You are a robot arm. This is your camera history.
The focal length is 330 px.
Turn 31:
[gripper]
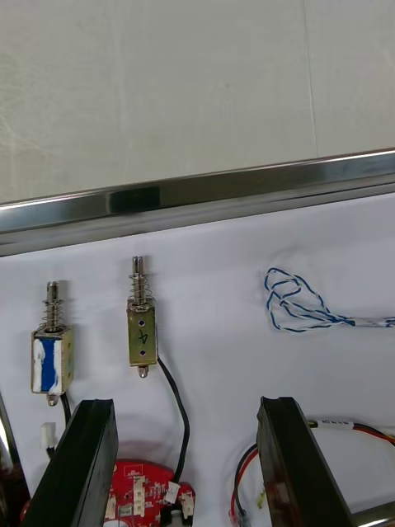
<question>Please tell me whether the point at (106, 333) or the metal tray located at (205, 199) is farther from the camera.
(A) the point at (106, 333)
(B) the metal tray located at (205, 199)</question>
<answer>A</answer>
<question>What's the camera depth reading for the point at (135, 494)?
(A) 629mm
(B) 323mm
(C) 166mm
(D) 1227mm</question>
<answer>C</answer>
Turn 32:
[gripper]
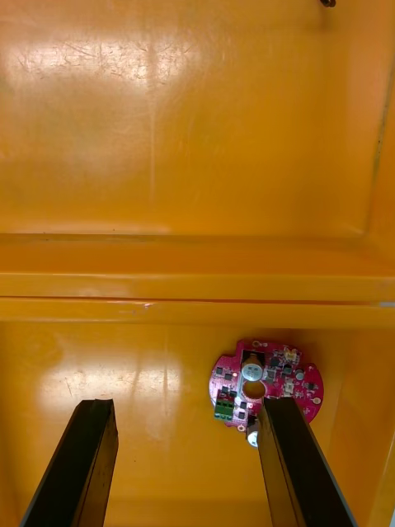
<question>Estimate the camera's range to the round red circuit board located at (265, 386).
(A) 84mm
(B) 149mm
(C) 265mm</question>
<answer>C</answer>
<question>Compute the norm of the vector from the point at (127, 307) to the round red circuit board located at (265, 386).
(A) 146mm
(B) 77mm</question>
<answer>A</answer>
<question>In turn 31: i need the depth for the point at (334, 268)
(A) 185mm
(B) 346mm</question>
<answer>A</answer>
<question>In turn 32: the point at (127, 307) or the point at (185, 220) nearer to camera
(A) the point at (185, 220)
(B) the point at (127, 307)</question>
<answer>B</answer>
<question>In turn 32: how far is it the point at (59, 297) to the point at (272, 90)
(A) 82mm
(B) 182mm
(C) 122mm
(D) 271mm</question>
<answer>B</answer>
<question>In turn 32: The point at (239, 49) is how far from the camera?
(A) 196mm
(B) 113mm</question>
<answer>A</answer>
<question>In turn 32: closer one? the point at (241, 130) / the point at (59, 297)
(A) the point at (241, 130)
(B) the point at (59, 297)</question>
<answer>B</answer>
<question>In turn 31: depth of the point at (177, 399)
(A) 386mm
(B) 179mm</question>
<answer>B</answer>
